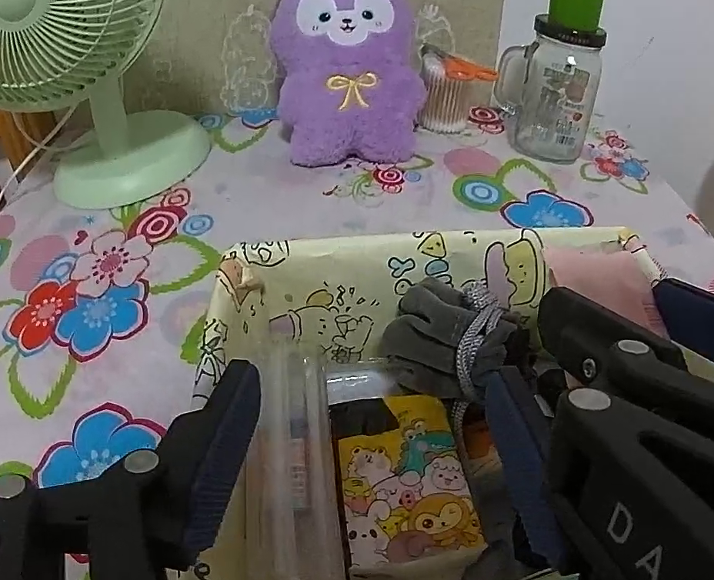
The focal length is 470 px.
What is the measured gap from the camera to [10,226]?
0.366m

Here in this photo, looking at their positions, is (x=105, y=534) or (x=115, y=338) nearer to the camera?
(x=105, y=534)

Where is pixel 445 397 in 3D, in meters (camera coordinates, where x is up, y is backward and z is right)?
(-0.045, -0.192, 0.037)

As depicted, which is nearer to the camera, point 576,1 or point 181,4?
point 576,1

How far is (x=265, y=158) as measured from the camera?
17.37 inches

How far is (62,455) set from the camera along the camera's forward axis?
222 mm

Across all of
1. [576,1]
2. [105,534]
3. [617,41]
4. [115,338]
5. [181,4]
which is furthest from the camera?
[617,41]

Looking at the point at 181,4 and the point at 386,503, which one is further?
the point at 181,4

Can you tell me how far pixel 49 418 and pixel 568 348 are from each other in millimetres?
279

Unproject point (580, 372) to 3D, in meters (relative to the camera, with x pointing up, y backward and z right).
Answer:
(-0.020, -0.101, 0.052)

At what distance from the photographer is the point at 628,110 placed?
55.0cm

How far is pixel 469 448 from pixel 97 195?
14.77 inches

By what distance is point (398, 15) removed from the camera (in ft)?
1.278

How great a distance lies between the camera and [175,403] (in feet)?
0.829

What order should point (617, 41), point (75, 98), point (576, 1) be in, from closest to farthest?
point (75, 98), point (576, 1), point (617, 41)

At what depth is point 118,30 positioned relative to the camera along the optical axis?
0.269 meters

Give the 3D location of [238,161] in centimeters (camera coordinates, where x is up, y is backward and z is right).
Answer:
(12.3, -43.8, -11.5)

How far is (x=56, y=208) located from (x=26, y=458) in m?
0.262

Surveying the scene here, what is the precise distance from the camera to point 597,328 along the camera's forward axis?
0.342ft

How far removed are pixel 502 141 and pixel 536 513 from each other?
0.457m

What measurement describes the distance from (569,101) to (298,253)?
1.114ft

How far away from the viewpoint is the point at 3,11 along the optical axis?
0.207 meters
